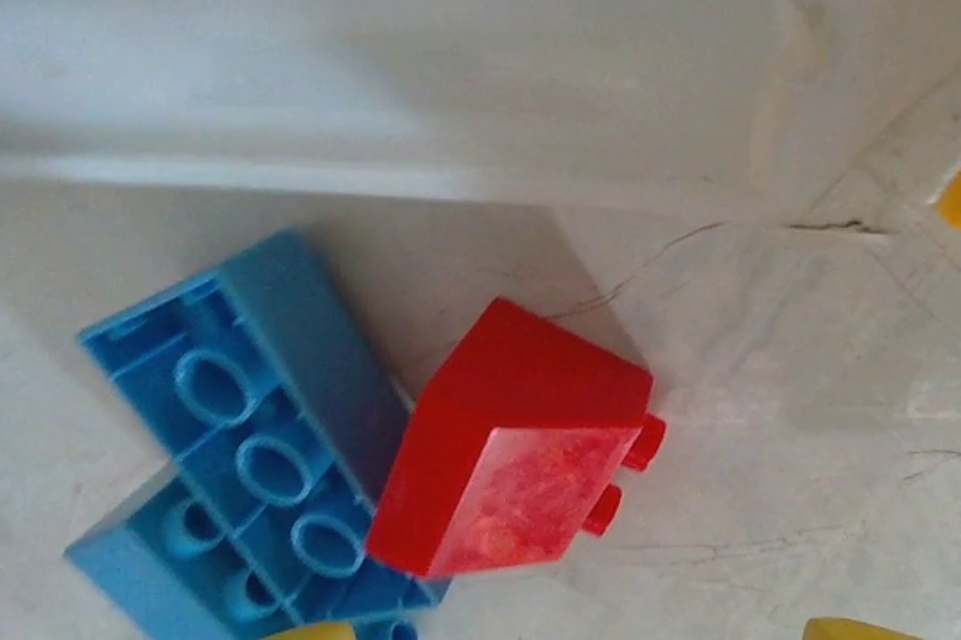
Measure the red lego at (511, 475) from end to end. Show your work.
Physical size: about 4.1 cm
Endpoints: (460, 574), (582, 339)
Apparent size = sqrt((582 - 460)^2 + (574 - 339)^2) = 265 px
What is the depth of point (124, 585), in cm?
12.3
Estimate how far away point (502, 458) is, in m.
0.093
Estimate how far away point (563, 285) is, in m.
0.110
